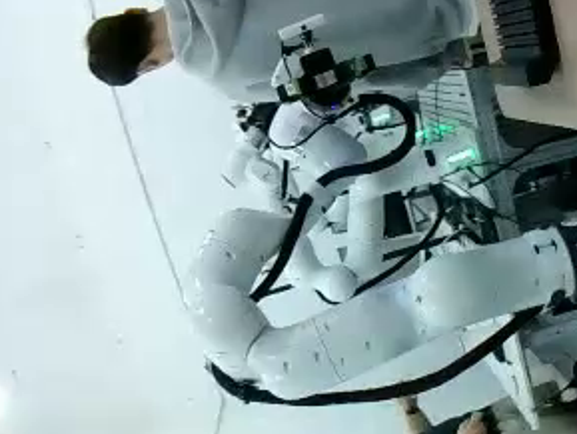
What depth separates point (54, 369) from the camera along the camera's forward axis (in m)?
5.71

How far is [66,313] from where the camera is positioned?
18.406 ft

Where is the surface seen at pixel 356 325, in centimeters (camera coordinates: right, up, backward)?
(9.6, -15.4, -101.7)

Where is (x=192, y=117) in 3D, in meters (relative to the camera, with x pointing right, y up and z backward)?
(-0.724, 0.746, -5.313)

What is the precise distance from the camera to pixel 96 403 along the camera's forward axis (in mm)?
5820

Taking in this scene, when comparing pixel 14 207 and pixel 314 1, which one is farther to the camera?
pixel 14 207

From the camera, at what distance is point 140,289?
5609 mm

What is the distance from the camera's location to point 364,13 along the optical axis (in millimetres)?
1574

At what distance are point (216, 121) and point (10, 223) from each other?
1.79m

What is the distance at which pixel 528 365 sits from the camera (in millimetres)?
2298

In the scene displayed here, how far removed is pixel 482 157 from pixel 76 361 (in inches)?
177.55

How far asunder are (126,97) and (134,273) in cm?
135.5

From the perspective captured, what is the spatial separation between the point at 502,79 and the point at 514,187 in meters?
1.26

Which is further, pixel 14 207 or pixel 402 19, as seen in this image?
pixel 14 207

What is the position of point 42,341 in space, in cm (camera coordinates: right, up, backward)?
(-204.9, -95.0, -565.0)

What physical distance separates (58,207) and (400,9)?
14.241ft

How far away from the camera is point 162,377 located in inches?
229.69

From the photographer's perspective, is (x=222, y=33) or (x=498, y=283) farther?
(x=222, y=33)

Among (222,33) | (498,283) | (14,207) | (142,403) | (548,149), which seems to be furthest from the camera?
(142,403)

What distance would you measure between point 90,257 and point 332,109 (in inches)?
182.65

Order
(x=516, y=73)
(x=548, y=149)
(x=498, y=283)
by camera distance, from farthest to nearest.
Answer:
(x=548, y=149) > (x=498, y=283) > (x=516, y=73)

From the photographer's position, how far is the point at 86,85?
5.21 m

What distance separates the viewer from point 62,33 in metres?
5.09
